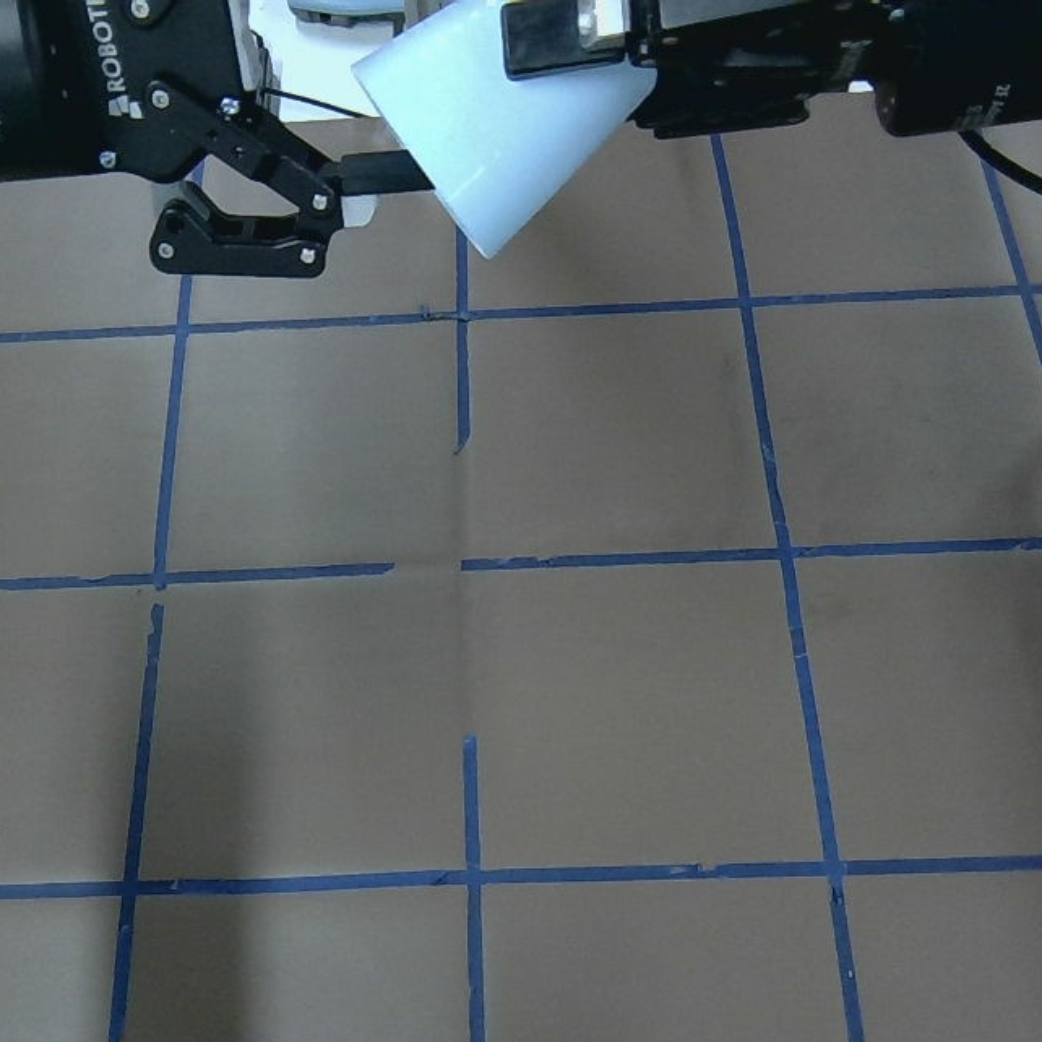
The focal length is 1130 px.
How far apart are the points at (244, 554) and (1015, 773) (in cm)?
59.1
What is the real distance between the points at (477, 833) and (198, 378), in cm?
45.6
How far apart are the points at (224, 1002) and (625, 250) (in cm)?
69.3
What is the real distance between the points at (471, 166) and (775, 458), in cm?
59.6
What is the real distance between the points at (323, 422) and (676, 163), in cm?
41.1
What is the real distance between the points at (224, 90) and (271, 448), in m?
0.593
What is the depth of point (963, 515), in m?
0.875
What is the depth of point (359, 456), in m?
0.930
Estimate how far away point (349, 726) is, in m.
0.835
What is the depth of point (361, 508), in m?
0.907
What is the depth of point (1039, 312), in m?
0.947
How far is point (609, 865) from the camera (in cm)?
78.2
